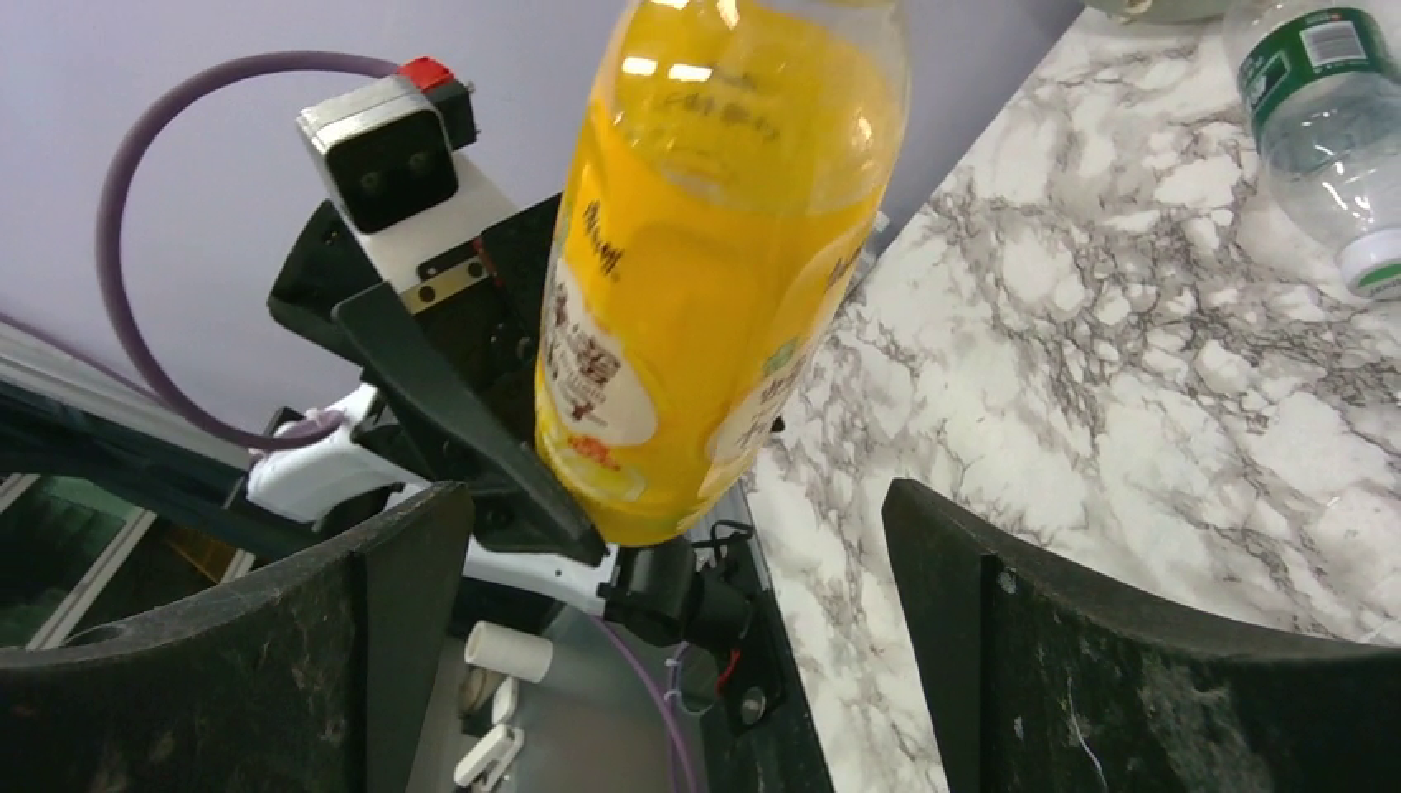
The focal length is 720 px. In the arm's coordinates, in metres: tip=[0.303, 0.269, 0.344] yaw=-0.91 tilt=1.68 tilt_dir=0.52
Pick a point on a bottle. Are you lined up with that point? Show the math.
Bottle: pixel (711, 281)
Where the gripper would land if lowered vertically: below the image
Gap right in the image ≈ 0.046 m
Gap up in the image ≈ -0.007 m (measured parallel to the ground, though from here the point appears above the landing spot)
Image right, in the arm's axes = (cos(yaw), sin(yaw)) = (cos(-0.91), sin(-0.91)) = (0.614, -0.790)
Image up, in the arm's axes = (-sin(yaw), cos(yaw)) = (0.790, 0.614)
Move = gap right × image right + gap up × image up = 0.046 × (0.614, -0.790) + (-0.007) × (0.790, 0.614) = (0.023, -0.041) m
New position = tip + move = (0.303, 0.269) + (0.023, -0.041) = (0.326, 0.228) m
Length of the move = √(0.023² + (-0.041)²) = 0.047 m
Lined up (within 0.02 m)? 0.047 ≥ 0.02, so no
